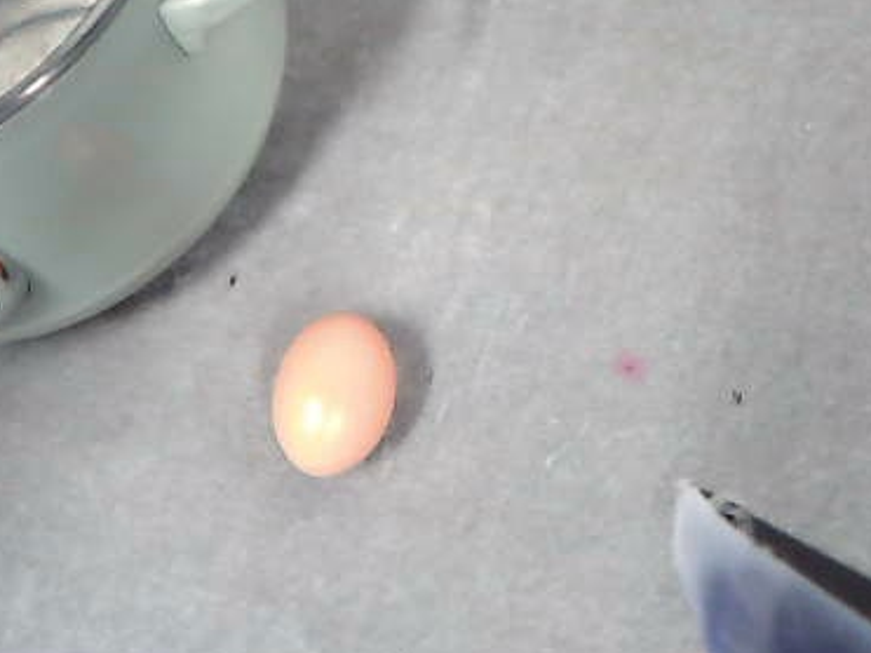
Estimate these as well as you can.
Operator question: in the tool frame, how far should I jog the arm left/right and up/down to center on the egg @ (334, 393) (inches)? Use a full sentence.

In gripper coordinates, pointing the fingers straight at the egg @ (334, 393) calls for a shift of 0.1 inches left and 3.4 inches down.

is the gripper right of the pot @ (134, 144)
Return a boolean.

True

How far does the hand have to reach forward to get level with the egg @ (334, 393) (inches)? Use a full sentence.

Along where the gripper points, the separation between its tips and the egg @ (334, 393) is 8.3 inches.

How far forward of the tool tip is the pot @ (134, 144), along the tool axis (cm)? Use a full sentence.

For the fingertips to be even with the pot @ (134, 144), the arm must advance 23.4 centimeters.

